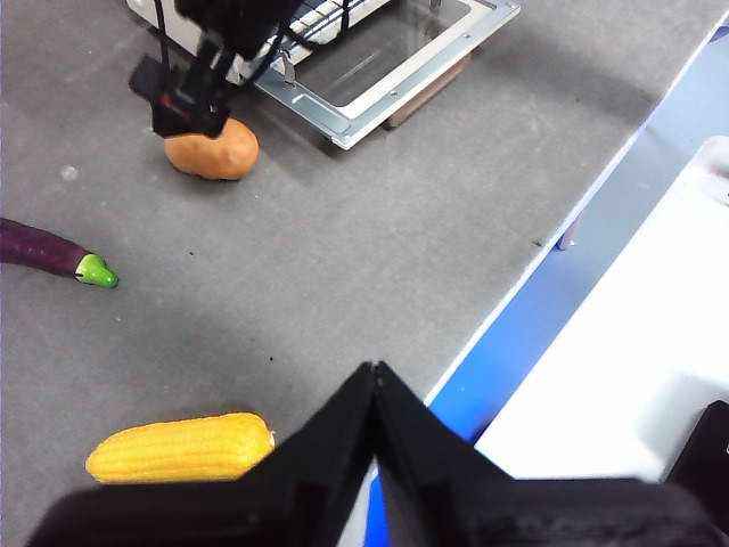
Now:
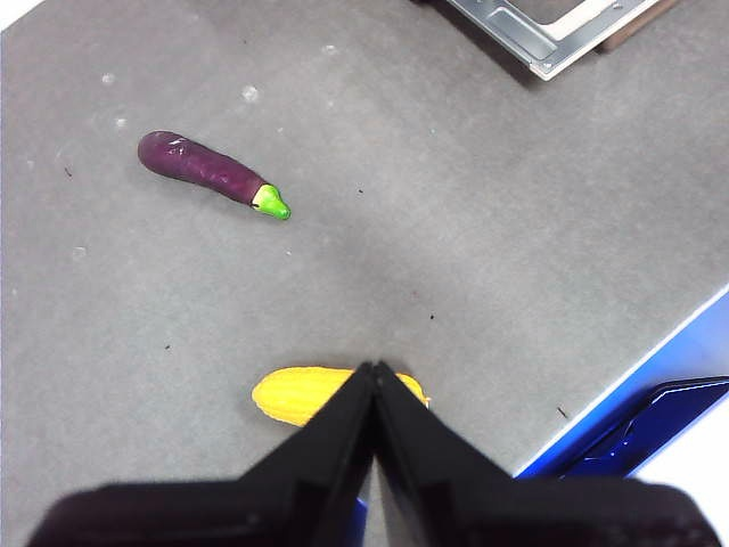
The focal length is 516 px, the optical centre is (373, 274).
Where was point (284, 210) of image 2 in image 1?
[111, 278]
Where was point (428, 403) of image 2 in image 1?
[275, 436]
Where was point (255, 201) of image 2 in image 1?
[78, 271]
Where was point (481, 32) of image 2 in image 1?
[288, 113]
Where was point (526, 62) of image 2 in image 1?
[328, 135]
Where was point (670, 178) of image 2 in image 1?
[451, 221]
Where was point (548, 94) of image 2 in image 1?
[351, 163]
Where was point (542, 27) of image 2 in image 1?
[338, 109]
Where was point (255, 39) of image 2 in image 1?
[73, 123]
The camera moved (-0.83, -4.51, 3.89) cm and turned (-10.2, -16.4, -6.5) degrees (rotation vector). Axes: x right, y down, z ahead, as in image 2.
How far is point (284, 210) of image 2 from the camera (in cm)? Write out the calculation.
Match in image 1: (111, 278)
Lens distortion: small
Corrected for the turn = (111, 278) rotated by (10.2, 16.4, 6.5) degrees = (280, 169)
Disparity in y = 169 − 210 = -41 px
Pixels from centre = 169 − 274 = -105 px
Depth = (focal length × move down − pixels from centre × move ahead) / disparity = (516 × (-4.51) − (-105) × 3.89) / (-41) = (-2327.16 − (-408.45)) / (-41) = -1918.71 / (-41) = 46.8 cm
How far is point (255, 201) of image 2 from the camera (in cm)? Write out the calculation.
Match in image 1: (78, 271)
Lens distortion: small
Corrected for the turn = (78, 271) rotated by (10.2, 16.4, 6.5) degrees = (253, 160)
Disparity in y = 160 − 201 = -41 px
Pixels from centre = 160 − 274 = -114 px
Depth = (focal length × move down − pixels from centre × move ahead) / disparity = (516 × (-4.51) − (-114) × 3.89) / (-41) = (-2327.16 − (-443.46)) / (-41) = -1883.7 / (-41) = 45.9 cm
